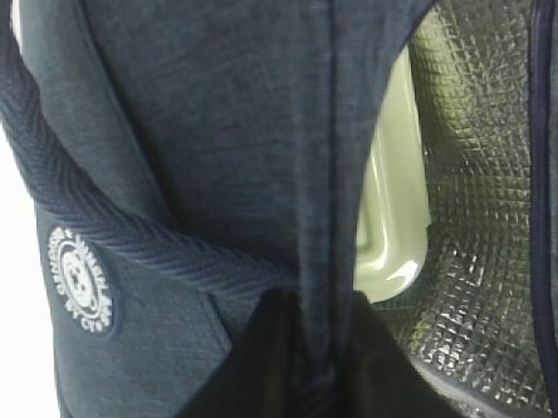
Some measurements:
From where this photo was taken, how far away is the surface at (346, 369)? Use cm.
Approximately 9 cm
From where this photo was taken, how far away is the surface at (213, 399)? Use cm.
Approximately 8 cm
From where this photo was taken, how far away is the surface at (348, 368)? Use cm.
Approximately 9 cm
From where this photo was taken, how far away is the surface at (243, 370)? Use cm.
Approximately 9 cm
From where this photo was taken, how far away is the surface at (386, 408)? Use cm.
Approximately 8 cm
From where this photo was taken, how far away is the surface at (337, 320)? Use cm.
Approximately 9 cm
